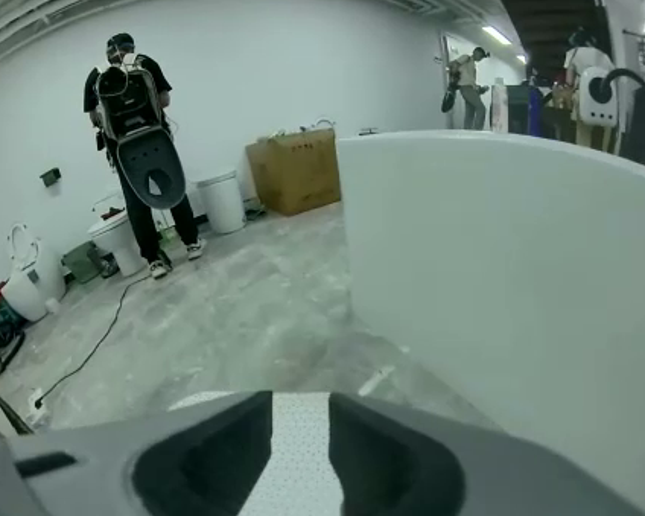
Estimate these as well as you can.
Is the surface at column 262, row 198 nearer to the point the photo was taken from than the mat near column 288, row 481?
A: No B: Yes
A
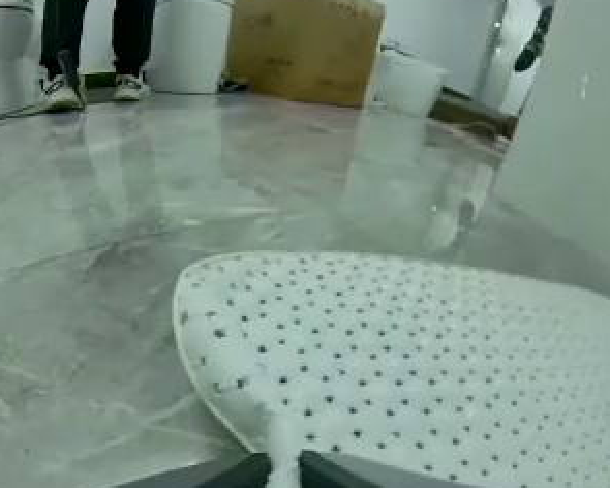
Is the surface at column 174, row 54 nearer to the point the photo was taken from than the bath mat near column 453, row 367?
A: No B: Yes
A
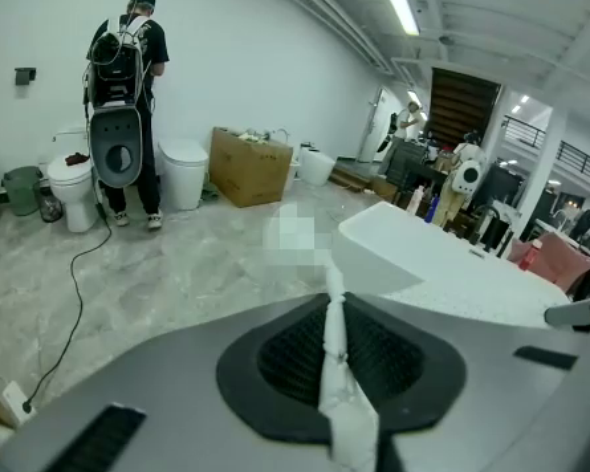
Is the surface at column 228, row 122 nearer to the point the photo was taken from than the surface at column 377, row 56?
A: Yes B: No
A
